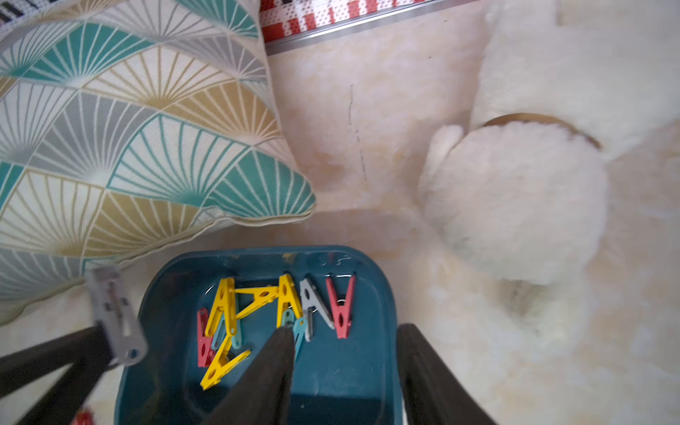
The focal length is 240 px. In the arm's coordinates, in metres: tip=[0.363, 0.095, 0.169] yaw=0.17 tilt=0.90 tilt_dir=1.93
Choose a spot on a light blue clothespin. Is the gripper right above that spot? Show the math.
Light blue clothespin: at (301, 323)
Going straight down, the gripper lands at: (380, 330)
Error right in the image ≈ -0.077 m
Error up in the image ≈ 0.005 m
Image right, in the arm's axes = (cos(yaw), sin(yaw)) = (cos(0.17), sin(0.17)) = (0.986, 0.169)
Image up, in the arm's axes = (-sin(yaw), cos(yaw)) = (-0.169, 0.986)
Move = error right × image right + error up × image up = -0.077 × (0.986, 0.169) + 0.005 × (-0.169, 0.986) = (-0.077, -0.008) m
Target = tip + move = (0.363, 0.095) + (-0.077, -0.008) = (0.286, 0.087) m
Distance to move = √((-0.077)² + (-0.008)²) = 0.077 m
Lined up (within 0.02 m)? 0.077 ≥ 0.02, so no
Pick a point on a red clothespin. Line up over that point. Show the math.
Red clothespin: at (206, 353)
Going straight down, the gripper lands at: (380, 330)
Error right in the image ≈ -0.188 m
Error up in the image ≈ -0.024 m
Image right, in the arm's axes = (cos(yaw), sin(yaw)) = (cos(0.17), sin(0.17)) = (0.986, 0.169)
Image up, in the arm's axes = (-sin(yaw), cos(yaw)) = (-0.169, 0.986)
Move = error right × image right + error up × image up = -0.188 × (0.986, 0.169) + (-0.024) × (-0.169, 0.986) = (-0.181, -0.055) m
Target = tip + move = (0.363, 0.095) + (-0.181, -0.055) = (0.182, 0.040) m
Distance to move = √((-0.181)² + (-0.055)²) = 0.189 m
Lined up before moving (within 0.02 m)? 0.189 ≥ 0.02, so no
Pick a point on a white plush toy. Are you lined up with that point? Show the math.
White plush toy: at (579, 74)
Going straight down, the gripper lands at: (380, 330)
Error right in the image ≈ 0.157 m
Error up in the image ≈ 0.156 m
Image right, in the arm's axes = (cos(yaw), sin(yaw)) = (cos(0.17), sin(0.17)) = (0.986, 0.169)
Image up, in the arm's axes = (-sin(yaw), cos(yaw)) = (-0.169, 0.986)
Move = error right × image right + error up × image up = 0.157 × (0.986, 0.169) + 0.156 × (-0.169, 0.986) = (0.128, 0.180) m
Target = tip + move = (0.363, 0.095) + (0.128, 0.180) = (0.491, 0.275) m
Distance to move = √(0.128² + 0.180²) = 0.221 m
Lined up (within 0.02 m)? 0.221 ≥ 0.02, so no
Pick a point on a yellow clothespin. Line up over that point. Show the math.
Yellow clothespin: at (289, 300)
Going straight down, the gripper lands at: (380, 330)
Error right in the image ≈ -0.093 m
Error up in the image ≈ 0.026 m
Image right, in the arm's axes = (cos(yaw), sin(yaw)) = (cos(0.17), sin(0.17)) = (0.986, 0.169)
Image up, in the arm's axes = (-sin(yaw), cos(yaw)) = (-0.169, 0.986)
Move = error right × image right + error up × image up = -0.093 × (0.986, 0.169) + 0.026 × (-0.169, 0.986) = (-0.096, 0.010) m
Target = tip + move = (0.363, 0.095) + (-0.096, 0.010) = (0.267, 0.105) m
Distance to move = √((-0.096)² + 0.010²) = 0.097 m
Lined up before moving (within 0.02 m)? 0.097 ≥ 0.02, so no
